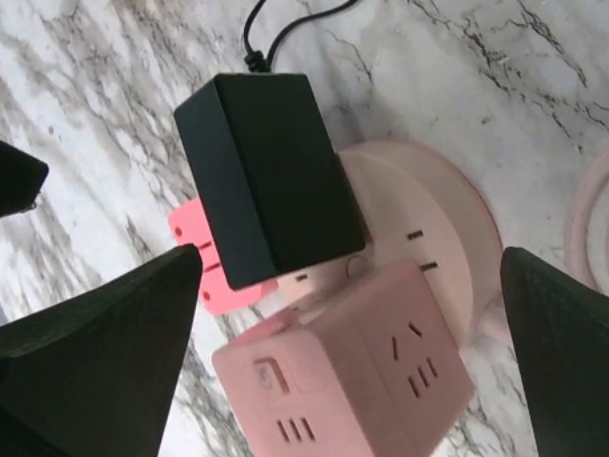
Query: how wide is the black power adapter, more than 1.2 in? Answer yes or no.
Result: yes
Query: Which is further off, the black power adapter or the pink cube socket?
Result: That's the black power adapter.
